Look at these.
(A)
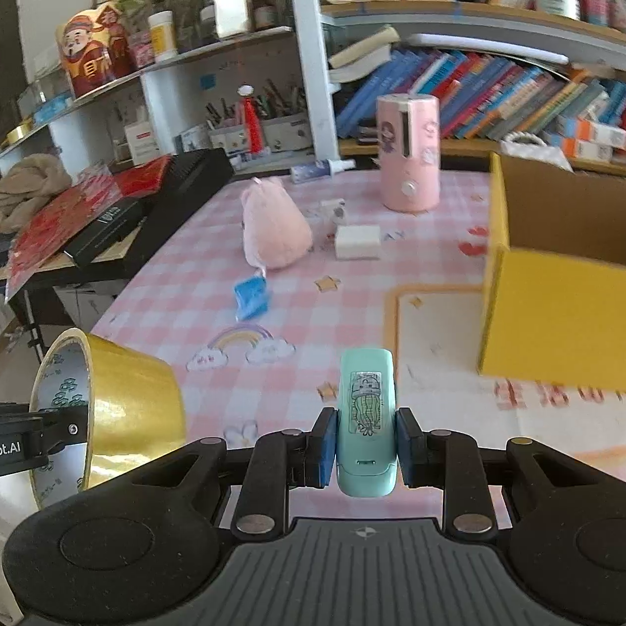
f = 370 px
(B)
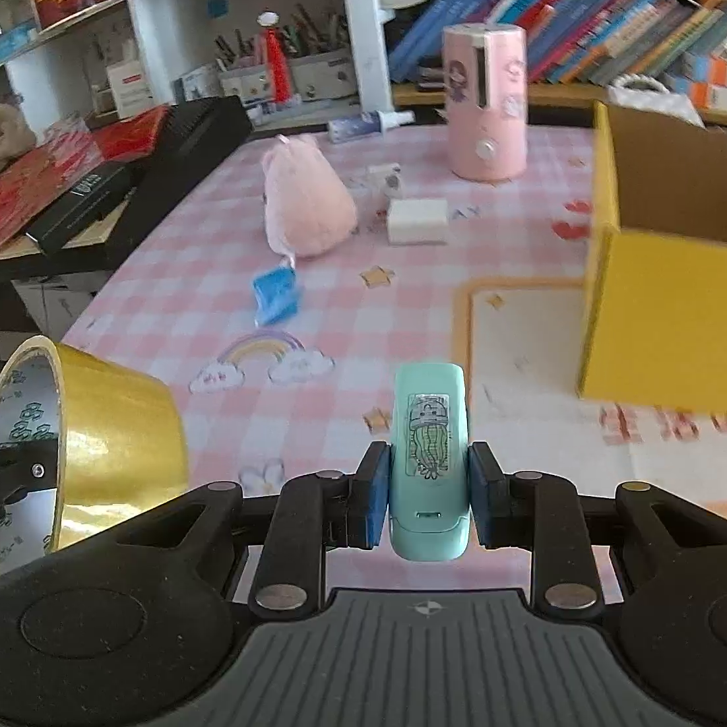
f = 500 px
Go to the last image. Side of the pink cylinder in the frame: right.
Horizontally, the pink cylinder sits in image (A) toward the right.
